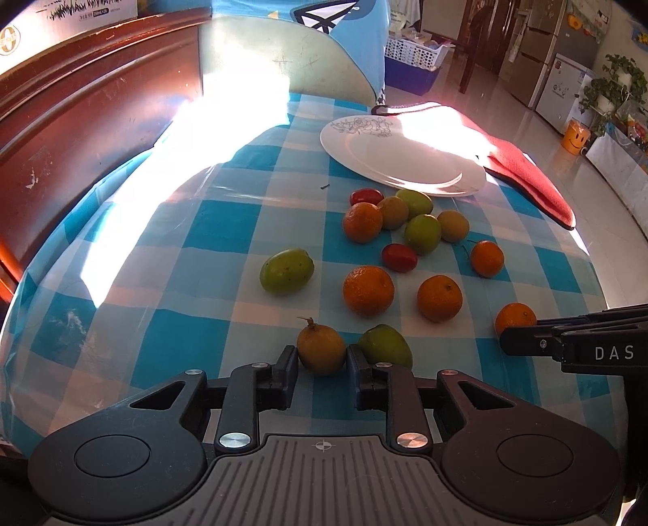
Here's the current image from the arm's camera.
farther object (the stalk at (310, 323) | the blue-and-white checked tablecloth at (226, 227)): The blue-and-white checked tablecloth.
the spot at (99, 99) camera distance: 204 mm.
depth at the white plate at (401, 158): 337 mm.
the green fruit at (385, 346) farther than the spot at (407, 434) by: 101 mm.
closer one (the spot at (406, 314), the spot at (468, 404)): The spot at (468, 404).
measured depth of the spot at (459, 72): 2315 mm.
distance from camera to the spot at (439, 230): 232 mm.
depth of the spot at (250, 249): 229 mm.
